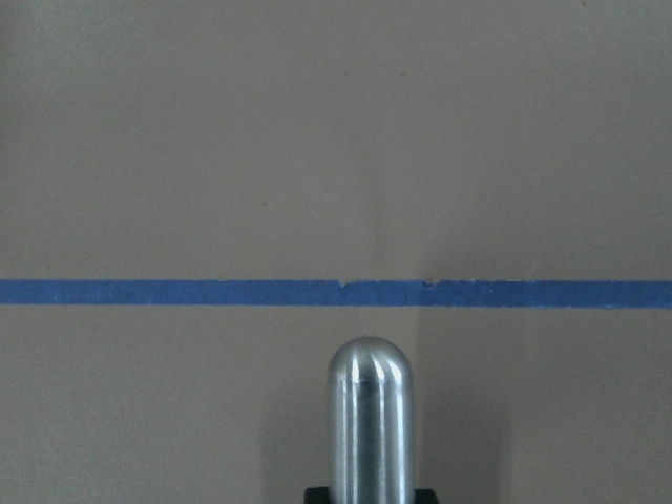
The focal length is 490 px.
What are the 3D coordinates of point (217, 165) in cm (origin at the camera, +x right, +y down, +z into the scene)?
(-4.6, -3.4, 18.8)

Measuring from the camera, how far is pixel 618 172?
17.4 cm

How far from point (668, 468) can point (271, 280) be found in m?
0.16

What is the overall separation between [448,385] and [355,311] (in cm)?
4.4

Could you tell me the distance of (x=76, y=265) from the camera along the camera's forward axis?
19.5 centimetres

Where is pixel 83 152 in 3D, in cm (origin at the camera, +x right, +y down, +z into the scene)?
(-10.0, -4.0, 19.4)

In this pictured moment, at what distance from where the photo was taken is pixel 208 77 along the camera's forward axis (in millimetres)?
188

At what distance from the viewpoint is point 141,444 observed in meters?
0.19

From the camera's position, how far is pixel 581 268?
175 millimetres

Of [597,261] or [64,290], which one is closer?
[597,261]

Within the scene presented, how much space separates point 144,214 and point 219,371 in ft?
0.22

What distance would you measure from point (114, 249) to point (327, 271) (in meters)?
0.09

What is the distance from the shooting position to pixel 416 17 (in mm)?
180

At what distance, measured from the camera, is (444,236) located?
18.0cm

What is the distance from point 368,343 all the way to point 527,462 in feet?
0.25

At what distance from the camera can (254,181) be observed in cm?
18.7

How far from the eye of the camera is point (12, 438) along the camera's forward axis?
19.8cm

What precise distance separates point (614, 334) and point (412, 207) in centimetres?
8.6

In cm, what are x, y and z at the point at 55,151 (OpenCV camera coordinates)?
(-11.2, -4.1, 19.5)
